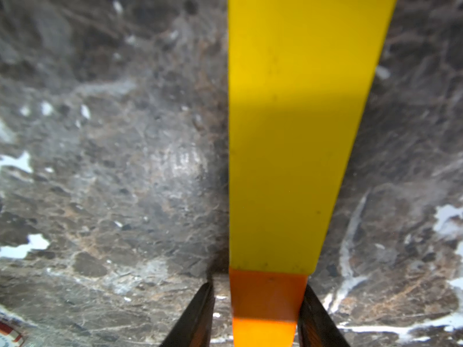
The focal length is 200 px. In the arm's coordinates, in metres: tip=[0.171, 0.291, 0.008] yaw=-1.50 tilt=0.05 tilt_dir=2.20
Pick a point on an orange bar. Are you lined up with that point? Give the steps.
Orange bar: at (266, 294)
Where the gripper would land: (254, 289)
Error right in the image ~ 0.005 m
Error up in the image ~ 0.017 m, ignoring height (the point only appears below the landing spot because of the viewpoint)
Image right, in the arm's axes = (cos(yaw), sin(yaw)) = (cos(-1.50), sin(-1.50)) = (0.071, -0.997)
Image up, in the arm's axes = (-sin(yaw), cos(yaw)) = (0.997, 0.071)
Move = error right * image right + error up * image up = 0.005 * (0.071, -0.997) + 0.017 * (0.997, 0.071) = (0.017, -0.004) m
Target = tip + move = (0.171, 0.291) + (0.017, -0.004) = (0.188, 0.287) m
Length of the move = sqrt(0.017**2 + (-0.004)**2) = 0.017 m
Lined up (within 0.02 m)? 0.017 < 0.02, so yes
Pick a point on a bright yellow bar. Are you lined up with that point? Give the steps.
Bright yellow bar: at (278, 235)
Where the gripper would land: (254, 289)
Error right in the image ~ 0.007 m
Error up in the image ~ 0.047 m
Image right, in the arm's axes = (cos(yaw), sin(yaw)) = (cos(-1.50), sin(-1.50)) = (0.071, -0.997)
Image up, in the arm's axes = (-sin(yaw), cos(yaw)) = (0.997, 0.071)
Move = error right * image right + error up * image up = 0.007 * (0.071, -0.997) + 0.047 * (0.997, 0.071) = (0.047, -0.004) m
Target = tip + move = (0.171, 0.291) + (0.047, -0.004) = (0.218, 0.287) m
Length of the move = sqrt(0.047**2 + (-0.004)**2) = 0.047 m
Lined up (within 0.02 m)? 0.047 >= 0.02, so no
